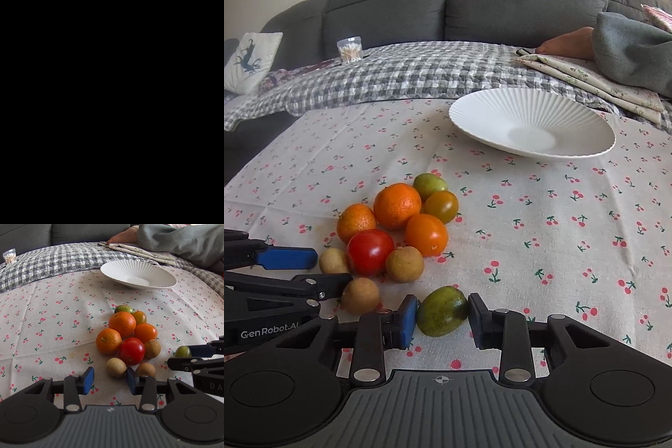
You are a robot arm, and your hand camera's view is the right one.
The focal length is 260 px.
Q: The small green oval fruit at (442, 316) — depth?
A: 130 mm
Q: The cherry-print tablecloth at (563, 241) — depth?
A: 205 mm
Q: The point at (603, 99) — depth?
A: 381 mm
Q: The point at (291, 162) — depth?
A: 352 mm
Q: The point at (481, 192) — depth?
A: 259 mm
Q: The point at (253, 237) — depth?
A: 243 mm
